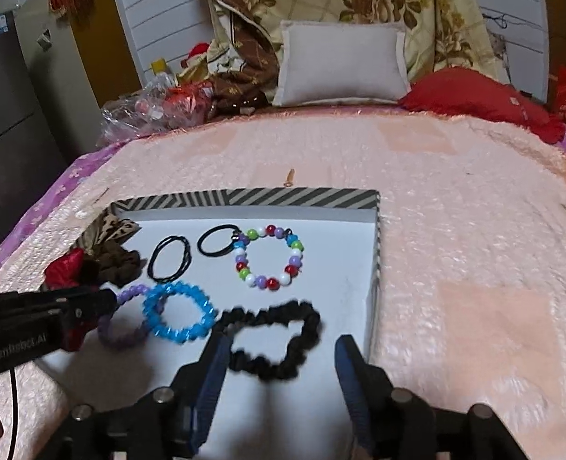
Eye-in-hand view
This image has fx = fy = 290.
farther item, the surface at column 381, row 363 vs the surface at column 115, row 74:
surface at column 115, row 74
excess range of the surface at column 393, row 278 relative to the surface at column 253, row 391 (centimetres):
5.1
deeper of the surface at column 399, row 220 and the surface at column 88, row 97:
surface at column 88, row 97
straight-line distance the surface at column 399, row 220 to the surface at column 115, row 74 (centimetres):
145.9
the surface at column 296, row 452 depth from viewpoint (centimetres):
11.8
